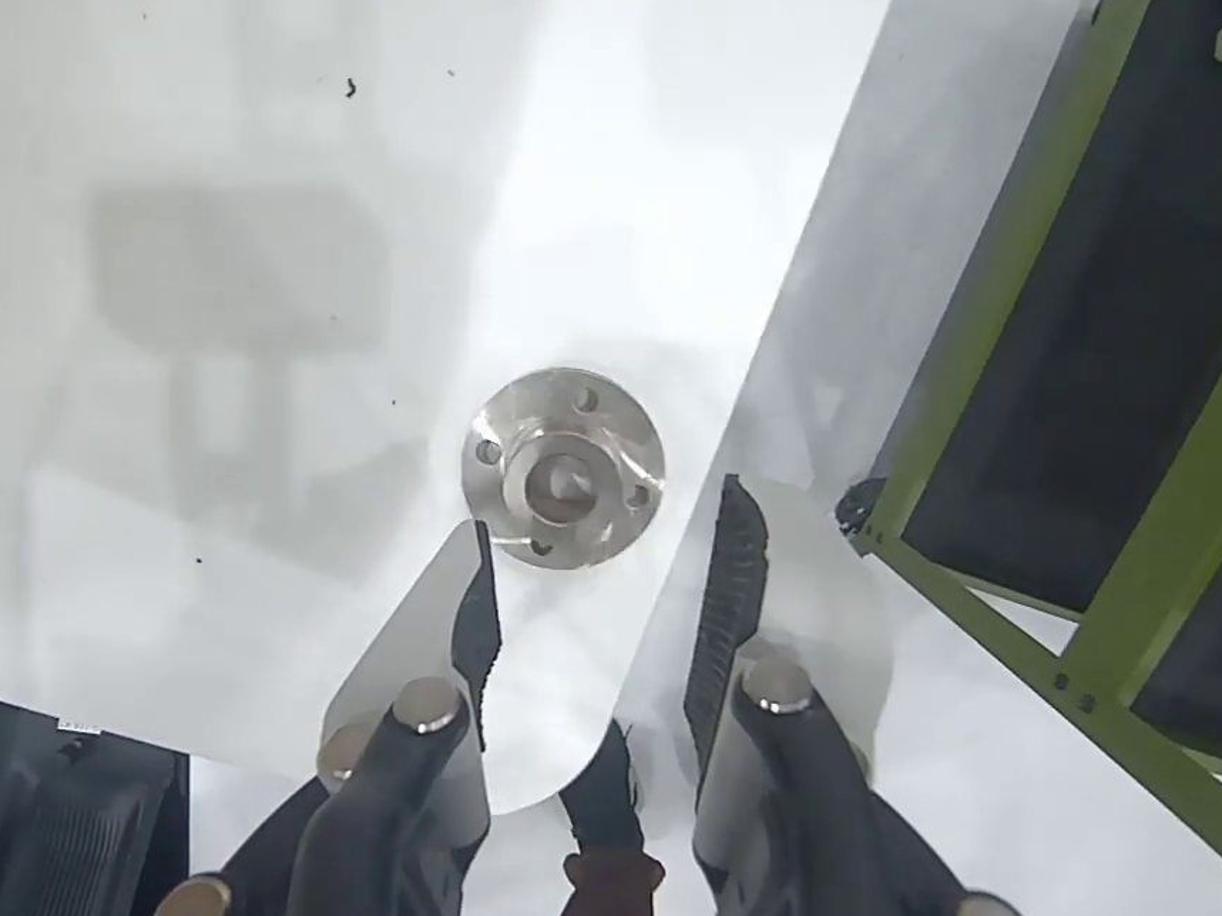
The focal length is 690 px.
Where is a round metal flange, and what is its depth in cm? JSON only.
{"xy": [561, 456], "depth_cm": 17.5}
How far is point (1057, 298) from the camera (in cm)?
65.1
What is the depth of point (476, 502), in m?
0.191
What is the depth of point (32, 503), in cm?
19.4
